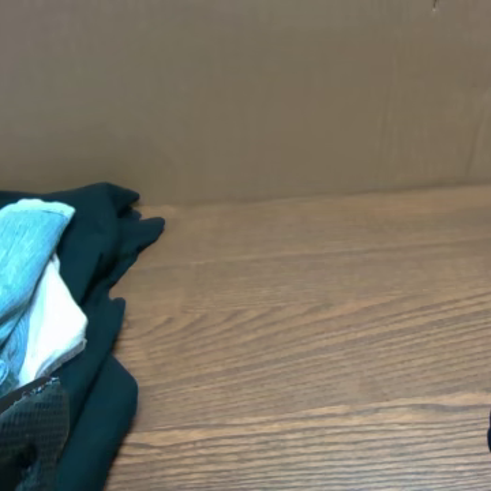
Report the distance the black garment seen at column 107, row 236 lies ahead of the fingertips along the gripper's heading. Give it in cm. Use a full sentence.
Along the tool axis, the black garment seen at column 107, row 236 sits beyond the tool tip by 33.7 centimetres.
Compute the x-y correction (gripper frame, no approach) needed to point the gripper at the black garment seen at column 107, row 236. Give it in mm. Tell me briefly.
The gripper should go 179 millimetres left and 116 millimetres down.
